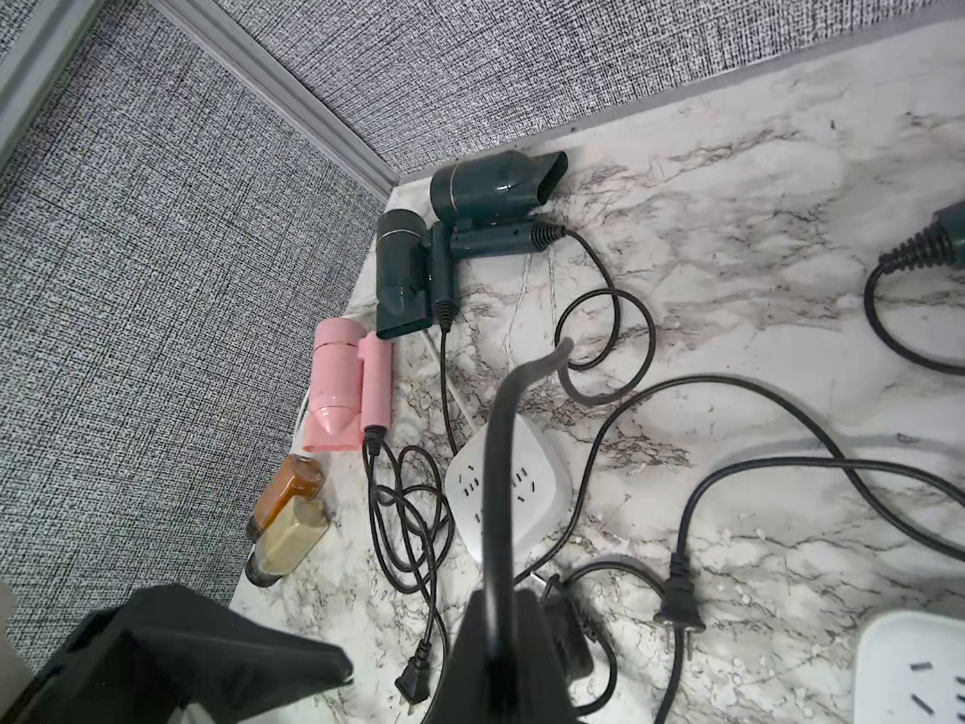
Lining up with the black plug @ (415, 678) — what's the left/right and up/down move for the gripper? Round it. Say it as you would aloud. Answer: Eight centimetres left and twenty-eight centimetres down
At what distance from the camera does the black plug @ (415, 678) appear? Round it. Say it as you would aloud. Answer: Thirty-six centimetres
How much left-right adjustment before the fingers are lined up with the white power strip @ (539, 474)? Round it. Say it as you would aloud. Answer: Two centimetres right
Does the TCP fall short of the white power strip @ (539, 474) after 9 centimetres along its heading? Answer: Yes
